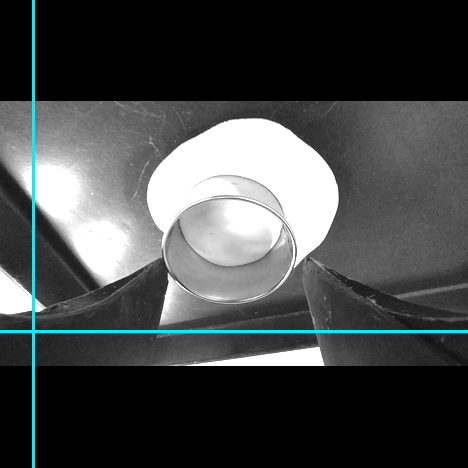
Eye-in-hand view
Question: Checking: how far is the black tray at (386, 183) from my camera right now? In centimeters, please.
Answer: 13.9 centimetres

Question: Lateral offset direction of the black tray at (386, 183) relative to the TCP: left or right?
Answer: Right

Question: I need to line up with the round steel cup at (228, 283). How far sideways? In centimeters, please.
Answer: Left: 0.4 centimetres

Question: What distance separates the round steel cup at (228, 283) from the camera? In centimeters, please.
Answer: 14.8 centimetres

